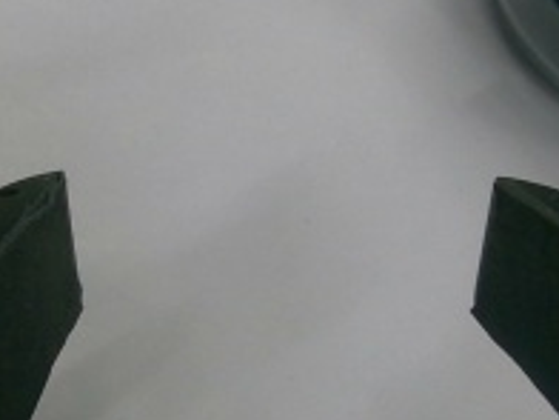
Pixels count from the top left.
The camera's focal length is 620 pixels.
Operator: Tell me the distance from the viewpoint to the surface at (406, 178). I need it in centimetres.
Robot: 19.7 cm.
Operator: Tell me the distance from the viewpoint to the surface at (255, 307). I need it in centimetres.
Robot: 16.0 cm.
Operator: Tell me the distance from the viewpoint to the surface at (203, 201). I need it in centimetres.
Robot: 17.0 cm.
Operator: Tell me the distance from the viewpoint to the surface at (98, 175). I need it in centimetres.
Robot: 16.3 cm.
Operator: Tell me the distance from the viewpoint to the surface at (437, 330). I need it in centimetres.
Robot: 17.5 cm.
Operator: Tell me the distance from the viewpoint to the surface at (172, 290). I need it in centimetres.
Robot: 15.5 cm.
